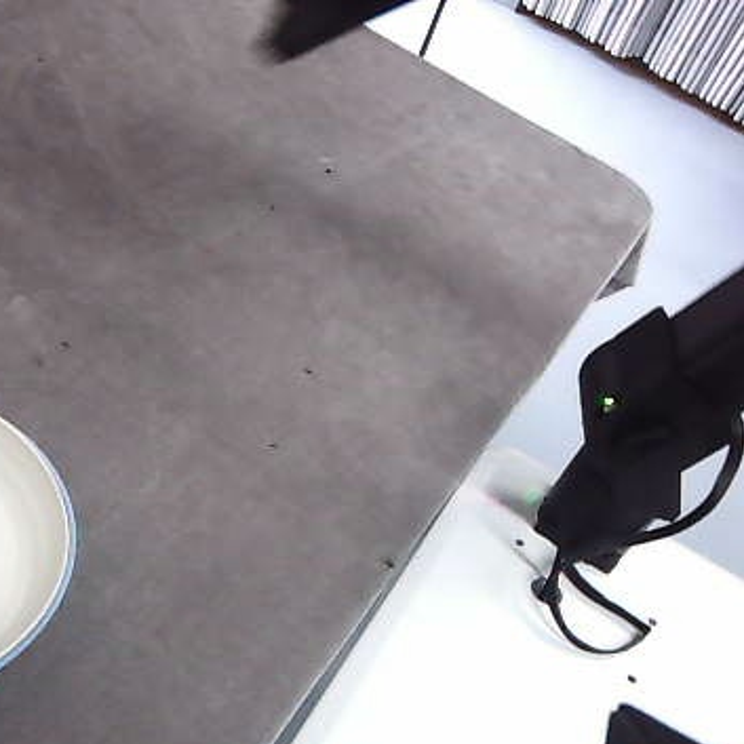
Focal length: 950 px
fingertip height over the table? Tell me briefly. The tips are 31.9 centimeters up.
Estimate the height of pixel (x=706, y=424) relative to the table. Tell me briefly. It's 13.9 centimeters up.
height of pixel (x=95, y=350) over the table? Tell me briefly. It's 0.0 centimeters up.
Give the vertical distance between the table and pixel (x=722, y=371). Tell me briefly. Its height is 16.5 centimeters.
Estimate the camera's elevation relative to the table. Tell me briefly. It's 42.9 centimeters up.
